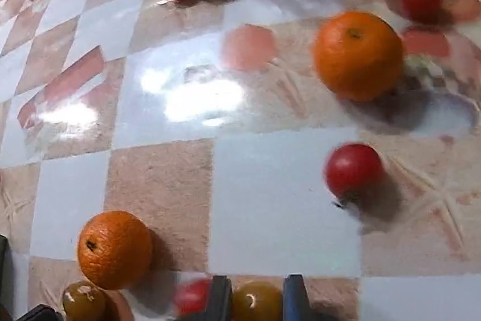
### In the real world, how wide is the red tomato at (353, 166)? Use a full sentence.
The width across the red tomato at (353, 166) works out to 2.2 cm.

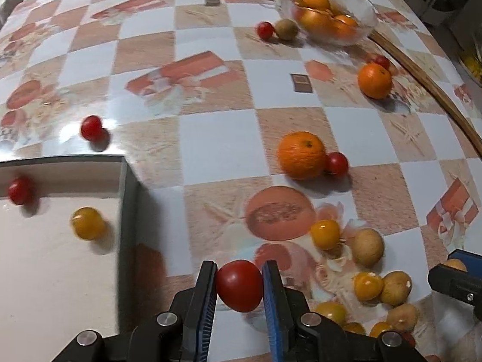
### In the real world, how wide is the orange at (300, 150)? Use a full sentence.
The width across the orange at (300, 150) works out to 3.4 cm.

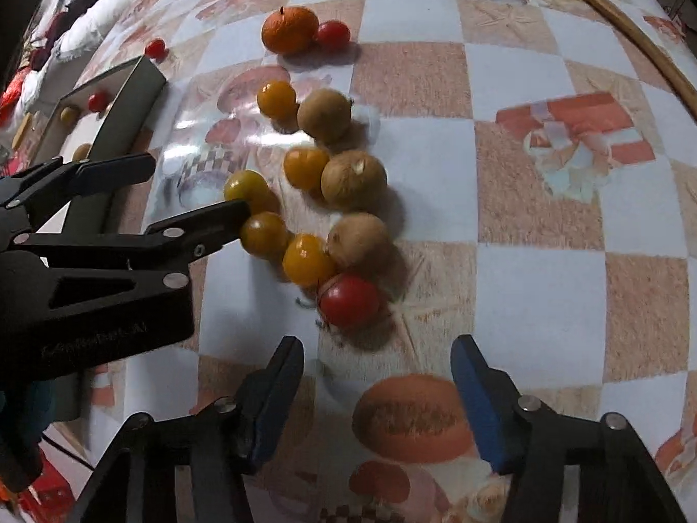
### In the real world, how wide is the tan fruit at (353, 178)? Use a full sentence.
The width across the tan fruit at (353, 178) works out to 2.6 cm.

